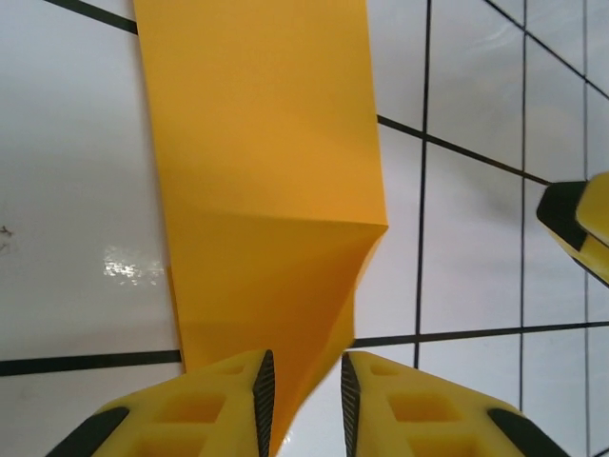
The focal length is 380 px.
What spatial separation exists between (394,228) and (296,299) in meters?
0.061

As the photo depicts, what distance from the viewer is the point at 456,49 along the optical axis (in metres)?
0.209

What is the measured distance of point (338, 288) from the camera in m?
0.154

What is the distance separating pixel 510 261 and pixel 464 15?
0.485 feet

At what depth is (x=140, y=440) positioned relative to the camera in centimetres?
5.8

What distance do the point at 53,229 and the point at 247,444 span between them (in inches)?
3.05

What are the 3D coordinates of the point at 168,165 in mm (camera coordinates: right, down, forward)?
(-42, -21, 119)

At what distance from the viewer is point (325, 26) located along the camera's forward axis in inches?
6.17

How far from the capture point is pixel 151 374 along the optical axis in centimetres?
11.4

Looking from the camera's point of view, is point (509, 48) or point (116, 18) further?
point (509, 48)

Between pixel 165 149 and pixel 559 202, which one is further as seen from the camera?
pixel 559 202

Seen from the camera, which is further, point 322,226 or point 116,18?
point 322,226

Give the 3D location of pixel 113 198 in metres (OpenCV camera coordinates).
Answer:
(-0.055, -0.009, 0.110)

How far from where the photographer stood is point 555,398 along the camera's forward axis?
0.841ft

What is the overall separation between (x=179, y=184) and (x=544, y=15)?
0.982ft

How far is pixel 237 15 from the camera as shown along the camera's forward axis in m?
0.134

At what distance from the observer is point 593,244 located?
0.137 meters

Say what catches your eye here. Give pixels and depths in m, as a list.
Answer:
- counter (77, 190): 0.105 m
